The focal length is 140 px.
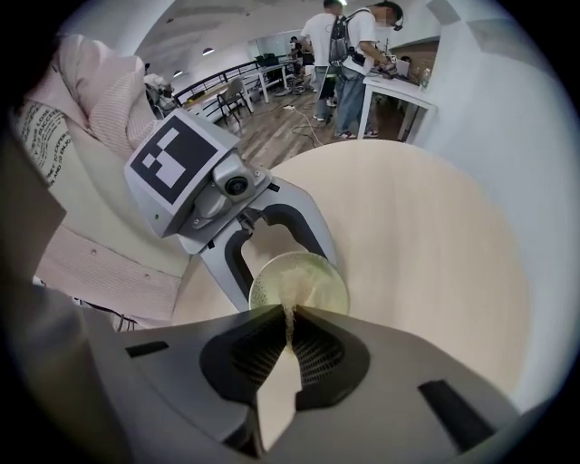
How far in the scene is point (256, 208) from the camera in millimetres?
115

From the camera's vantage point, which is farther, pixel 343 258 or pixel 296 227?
pixel 343 258

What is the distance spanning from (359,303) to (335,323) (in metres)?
0.120

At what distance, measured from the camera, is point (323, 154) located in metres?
0.285

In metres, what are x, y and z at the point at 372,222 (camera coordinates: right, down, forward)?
(0.136, -0.021, 0.210)

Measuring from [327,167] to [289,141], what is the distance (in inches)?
61.31

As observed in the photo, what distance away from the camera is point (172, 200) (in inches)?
2.82

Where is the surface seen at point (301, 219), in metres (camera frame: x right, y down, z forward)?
(0.009, -0.014, 0.126)

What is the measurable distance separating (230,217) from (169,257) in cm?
19.2

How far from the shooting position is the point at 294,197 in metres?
0.122

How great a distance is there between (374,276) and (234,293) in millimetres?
186

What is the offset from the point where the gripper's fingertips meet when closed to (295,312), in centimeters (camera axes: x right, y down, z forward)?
(1.0, 0.7, -0.7)

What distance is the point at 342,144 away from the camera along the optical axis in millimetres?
292

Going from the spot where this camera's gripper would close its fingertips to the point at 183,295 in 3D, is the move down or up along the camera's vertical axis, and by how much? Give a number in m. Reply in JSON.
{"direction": "down", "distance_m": 0.060}

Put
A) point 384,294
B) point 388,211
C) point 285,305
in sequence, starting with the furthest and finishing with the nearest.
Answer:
point 388,211, point 384,294, point 285,305

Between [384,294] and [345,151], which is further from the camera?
[345,151]

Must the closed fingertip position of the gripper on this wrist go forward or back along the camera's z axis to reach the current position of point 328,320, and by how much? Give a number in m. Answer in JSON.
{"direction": "back", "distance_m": 0.024}

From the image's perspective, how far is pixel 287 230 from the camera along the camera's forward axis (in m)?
0.222

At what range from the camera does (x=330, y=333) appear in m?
0.067

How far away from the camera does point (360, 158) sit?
0.268m

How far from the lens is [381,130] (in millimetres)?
1309

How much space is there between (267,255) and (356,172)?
0.238 meters

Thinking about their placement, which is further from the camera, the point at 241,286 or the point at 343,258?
the point at 343,258

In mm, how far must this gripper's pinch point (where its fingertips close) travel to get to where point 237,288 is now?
41

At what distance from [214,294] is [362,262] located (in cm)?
24.1

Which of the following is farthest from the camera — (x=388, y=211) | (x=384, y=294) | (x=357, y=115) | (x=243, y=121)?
(x=243, y=121)

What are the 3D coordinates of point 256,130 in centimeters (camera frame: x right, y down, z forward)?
(-50.6, -152.5, 169.4)
